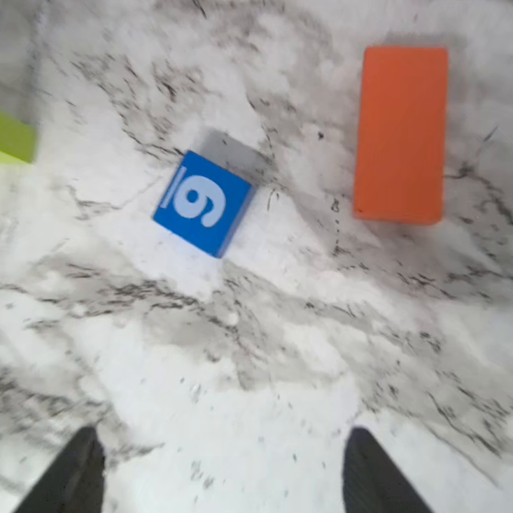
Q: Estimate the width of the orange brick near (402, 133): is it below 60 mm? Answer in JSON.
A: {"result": true}
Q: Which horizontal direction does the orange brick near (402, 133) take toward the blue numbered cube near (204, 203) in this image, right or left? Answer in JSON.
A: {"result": "left"}
